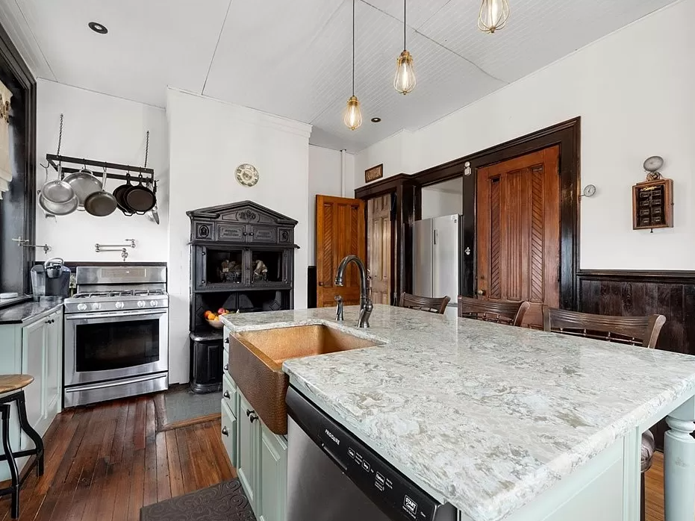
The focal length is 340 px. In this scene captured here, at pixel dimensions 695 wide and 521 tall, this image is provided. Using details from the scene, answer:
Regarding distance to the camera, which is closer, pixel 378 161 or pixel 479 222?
pixel 479 222

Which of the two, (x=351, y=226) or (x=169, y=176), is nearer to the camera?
(x=169, y=176)

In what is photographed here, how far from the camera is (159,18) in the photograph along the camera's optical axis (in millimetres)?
2433

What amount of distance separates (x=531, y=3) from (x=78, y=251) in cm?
432

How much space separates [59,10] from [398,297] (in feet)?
13.2

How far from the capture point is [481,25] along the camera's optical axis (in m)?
1.39

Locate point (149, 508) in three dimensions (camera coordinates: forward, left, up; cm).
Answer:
(168, 100, -125)

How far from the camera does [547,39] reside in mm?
2560

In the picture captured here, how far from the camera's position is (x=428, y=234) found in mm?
4068

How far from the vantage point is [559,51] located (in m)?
2.69

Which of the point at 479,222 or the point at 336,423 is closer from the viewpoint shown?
the point at 336,423

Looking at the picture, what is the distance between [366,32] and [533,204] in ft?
6.49

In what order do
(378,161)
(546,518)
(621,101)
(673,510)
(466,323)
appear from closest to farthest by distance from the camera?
(546,518) < (673,510) < (466,323) < (621,101) < (378,161)

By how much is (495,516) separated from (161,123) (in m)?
4.47

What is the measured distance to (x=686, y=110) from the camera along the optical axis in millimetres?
2113

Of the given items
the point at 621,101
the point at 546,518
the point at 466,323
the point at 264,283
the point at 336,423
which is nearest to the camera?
the point at 546,518

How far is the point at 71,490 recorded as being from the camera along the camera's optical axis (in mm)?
1814

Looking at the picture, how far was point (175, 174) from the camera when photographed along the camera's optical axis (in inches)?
134

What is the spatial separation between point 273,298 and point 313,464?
10.5 feet

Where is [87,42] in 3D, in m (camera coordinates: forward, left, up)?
(2.71, 2.08, 1.75)

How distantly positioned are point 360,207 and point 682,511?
4.31 meters

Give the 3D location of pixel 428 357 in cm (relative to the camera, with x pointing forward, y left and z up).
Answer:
(115, -28, -33)

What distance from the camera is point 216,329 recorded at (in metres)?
3.46
